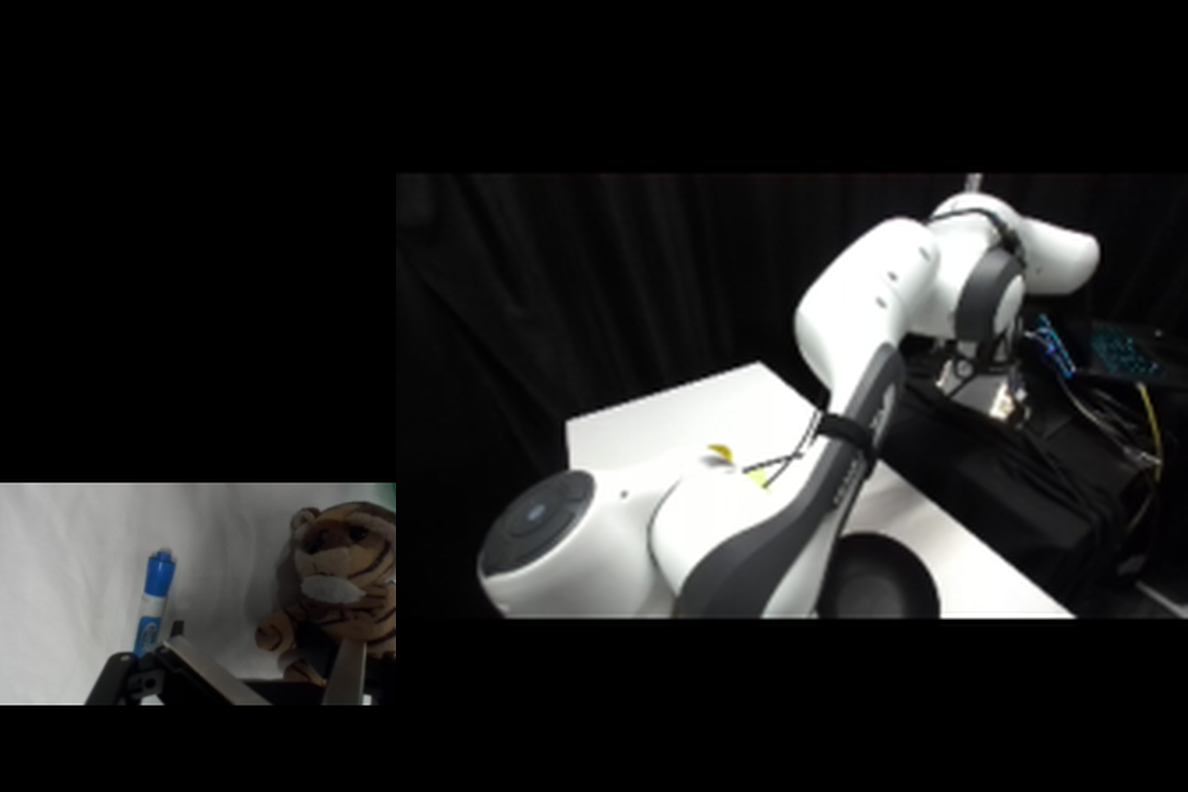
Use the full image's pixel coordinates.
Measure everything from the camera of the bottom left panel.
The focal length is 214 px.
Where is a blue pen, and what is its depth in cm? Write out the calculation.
Location: (156, 601)
Edge pixels: (143, 602), (163, 606)
Apparent size = sqrt((163 - 143)^2 + (606 - 602)^2) = 20 px
True size: about 1.4 cm
Distance from the camera = focal length * true size / apparent size = 214 * 1.4 / 20 = 15.0 cm
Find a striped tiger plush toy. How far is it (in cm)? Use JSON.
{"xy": [340, 594], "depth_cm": 11.6}
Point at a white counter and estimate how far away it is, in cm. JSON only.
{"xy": [71, 573], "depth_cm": 14.9}
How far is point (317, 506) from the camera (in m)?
0.152
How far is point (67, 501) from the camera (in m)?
0.138
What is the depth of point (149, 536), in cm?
14.8
